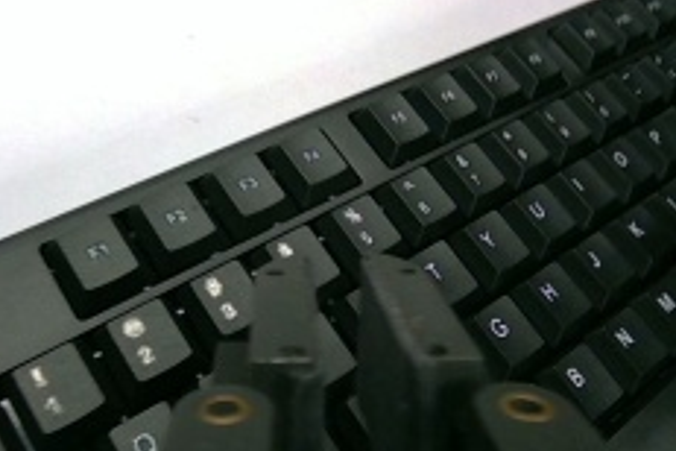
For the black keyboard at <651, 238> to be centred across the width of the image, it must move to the left.
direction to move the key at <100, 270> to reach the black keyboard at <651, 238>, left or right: right
